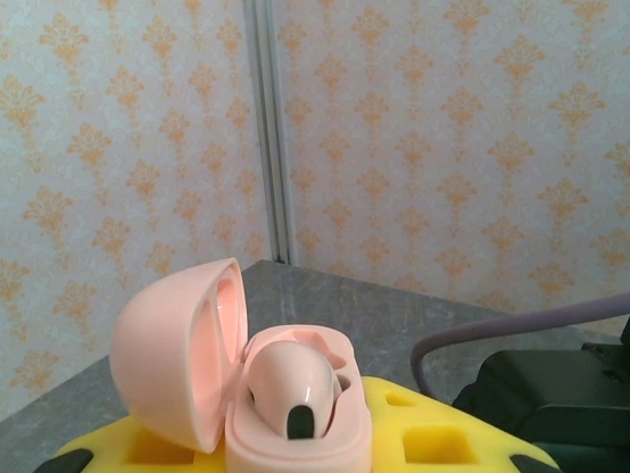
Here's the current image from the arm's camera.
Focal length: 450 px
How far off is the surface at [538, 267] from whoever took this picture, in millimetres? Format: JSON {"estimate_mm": 673}
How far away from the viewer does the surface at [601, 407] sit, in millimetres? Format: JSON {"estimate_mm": 166}
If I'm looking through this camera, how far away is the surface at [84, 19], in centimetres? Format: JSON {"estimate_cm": 52.2}
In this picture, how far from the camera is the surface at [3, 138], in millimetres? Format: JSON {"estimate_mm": 467}
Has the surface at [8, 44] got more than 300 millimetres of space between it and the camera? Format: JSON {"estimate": true}
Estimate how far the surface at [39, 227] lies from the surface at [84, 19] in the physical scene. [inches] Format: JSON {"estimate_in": 10.1}
